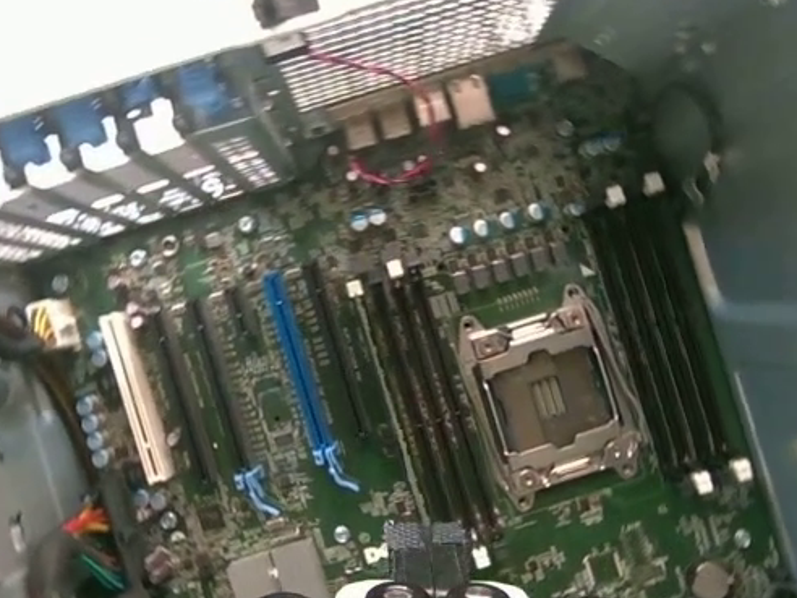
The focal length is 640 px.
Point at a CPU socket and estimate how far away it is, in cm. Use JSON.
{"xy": [549, 389], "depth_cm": 32.6}
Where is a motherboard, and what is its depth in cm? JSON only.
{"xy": [323, 360], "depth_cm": 32.6}
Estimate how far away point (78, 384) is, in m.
0.328
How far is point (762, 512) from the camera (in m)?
0.328
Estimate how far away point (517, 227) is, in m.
0.328
